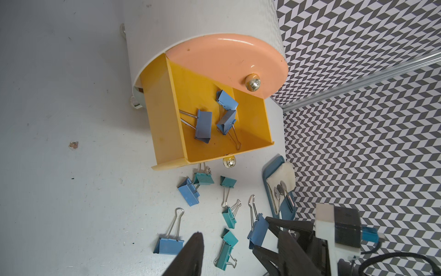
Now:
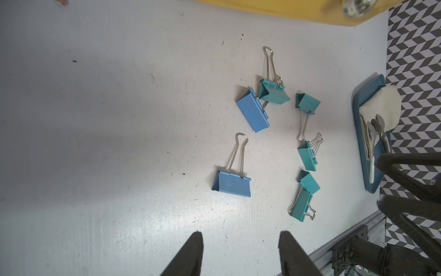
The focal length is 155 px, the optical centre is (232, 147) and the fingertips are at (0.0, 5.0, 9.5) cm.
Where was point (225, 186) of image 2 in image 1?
[164, 248]
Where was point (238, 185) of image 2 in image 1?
[174, 247]
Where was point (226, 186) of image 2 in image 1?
[164, 248]
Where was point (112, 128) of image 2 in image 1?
[87, 217]
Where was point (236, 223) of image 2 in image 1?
out of view
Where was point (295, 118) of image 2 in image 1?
[220, 191]
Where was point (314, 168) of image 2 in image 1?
[233, 226]
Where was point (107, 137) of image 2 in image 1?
[82, 224]
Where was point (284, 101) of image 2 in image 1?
[210, 183]
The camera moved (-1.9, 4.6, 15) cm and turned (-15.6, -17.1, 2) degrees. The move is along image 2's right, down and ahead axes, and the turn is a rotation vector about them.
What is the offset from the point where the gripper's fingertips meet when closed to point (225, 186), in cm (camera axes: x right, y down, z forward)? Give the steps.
Match in image 1: (164, 248)
Lens distortion: small
Corrected for the turn = (164, 248) rotated by (15.6, 17.1, -2) degrees = (221, 192)
Parallax in y = 192 - 186 = 6 px, too small to triangulate
Depth ≈ 19.6 cm
Right of the camera ≈ -0.9 cm
Down from the camera ≈ 4.6 cm
Offset = (right, down, depth) - fingertips = (-0.9, 4.6, 19.6) - (0.0, 5.0, 9.5) = (-0.9, -0.4, 10.1) cm
Would closing now pinch that exact spot? no
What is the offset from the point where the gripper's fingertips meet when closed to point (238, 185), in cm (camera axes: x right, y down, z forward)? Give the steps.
Match in image 1: (174, 247)
Lens distortion: small, but non-square pixels can throw off triangulation
Depth ≈ 20.7 cm
Right of the camera ≈ 0.7 cm
Down from the camera ≈ 4.7 cm
Offset = (right, down, depth) - fingertips = (0.7, 4.7, 20.7) - (0.0, 5.0, 9.5) = (0.7, -0.3, 11.2) cm
Would closing now pinch that exact spot? no
